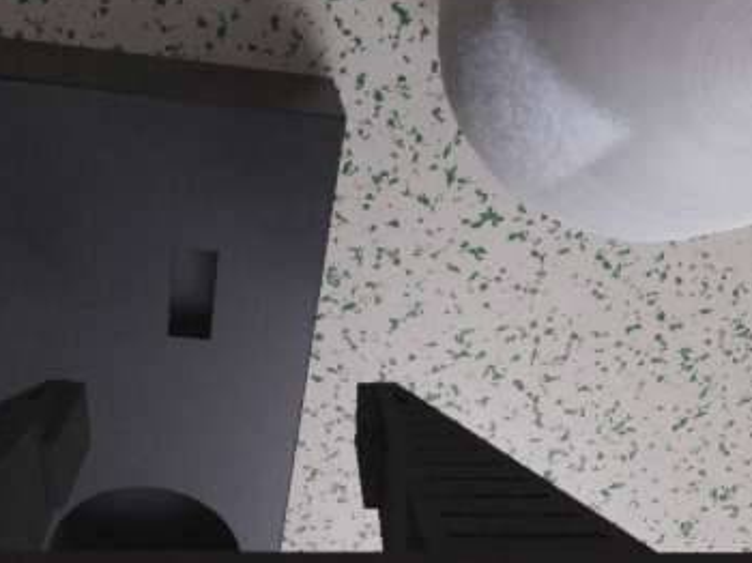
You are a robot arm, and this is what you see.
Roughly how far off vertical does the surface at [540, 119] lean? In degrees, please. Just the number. 40
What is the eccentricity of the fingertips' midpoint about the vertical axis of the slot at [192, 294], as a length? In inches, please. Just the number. 0.5
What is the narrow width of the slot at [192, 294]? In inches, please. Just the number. 0.3
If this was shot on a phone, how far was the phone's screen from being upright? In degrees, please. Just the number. 64
